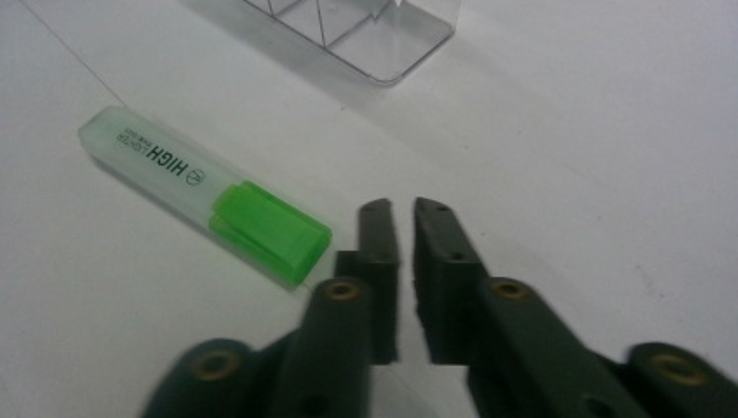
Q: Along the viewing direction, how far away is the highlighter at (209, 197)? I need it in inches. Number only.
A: 5.6
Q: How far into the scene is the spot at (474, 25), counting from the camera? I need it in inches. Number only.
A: 8.0
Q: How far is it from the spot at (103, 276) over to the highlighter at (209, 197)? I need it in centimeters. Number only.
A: 5.2
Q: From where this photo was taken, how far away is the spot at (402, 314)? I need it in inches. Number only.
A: 4.9
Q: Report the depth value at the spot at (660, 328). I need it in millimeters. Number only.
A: 130
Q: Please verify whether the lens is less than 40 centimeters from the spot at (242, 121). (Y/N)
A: Y
